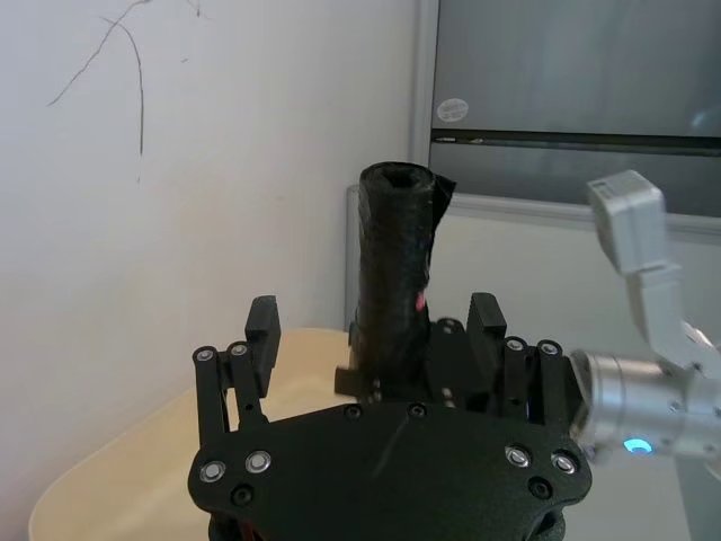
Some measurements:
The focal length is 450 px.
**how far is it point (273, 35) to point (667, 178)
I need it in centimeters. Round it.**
81 cm

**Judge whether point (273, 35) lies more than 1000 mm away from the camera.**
no

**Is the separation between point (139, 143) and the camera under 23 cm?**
no

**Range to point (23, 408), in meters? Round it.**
0.36 m

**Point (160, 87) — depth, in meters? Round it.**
0.40 m

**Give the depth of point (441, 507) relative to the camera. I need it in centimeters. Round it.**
10 cm

